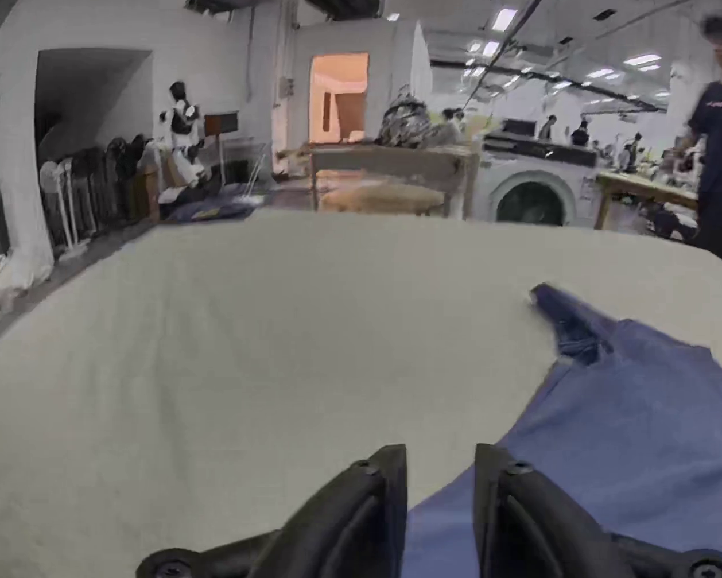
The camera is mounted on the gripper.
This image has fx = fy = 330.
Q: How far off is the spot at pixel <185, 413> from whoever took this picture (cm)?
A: Close to 31.1 cm.
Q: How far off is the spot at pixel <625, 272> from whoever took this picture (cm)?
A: Close to 59.0 cm.
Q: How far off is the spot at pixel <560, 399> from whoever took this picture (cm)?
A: Close to 29.5 cm.
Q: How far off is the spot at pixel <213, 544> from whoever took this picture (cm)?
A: Close to 19.3 cm.
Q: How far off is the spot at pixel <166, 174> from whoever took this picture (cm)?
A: Close to 425.3 cm.
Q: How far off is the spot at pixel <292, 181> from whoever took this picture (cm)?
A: Close to 551.1 cm.
